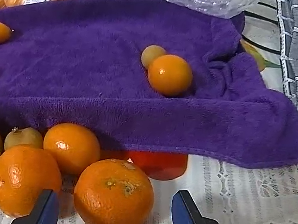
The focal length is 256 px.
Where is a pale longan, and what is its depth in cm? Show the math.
Pixel: (153, 56)
Endpoints: (141, 63), (161, 46)
Apparent span = sqrt((161 - 141)^2 + (63 - 46)^2) = 26 px
Actual span: about 2.2 cm
Depth = focal length * actual span / apparent span = 256 * 2.2 / 26 = 21.7 cm
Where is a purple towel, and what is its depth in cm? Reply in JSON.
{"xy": [89, 63], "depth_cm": 24.3}
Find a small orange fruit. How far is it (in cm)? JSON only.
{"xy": [170, 75], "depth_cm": 18.4}
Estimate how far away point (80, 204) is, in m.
0.12
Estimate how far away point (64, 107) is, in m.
0.16
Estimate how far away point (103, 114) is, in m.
0.16
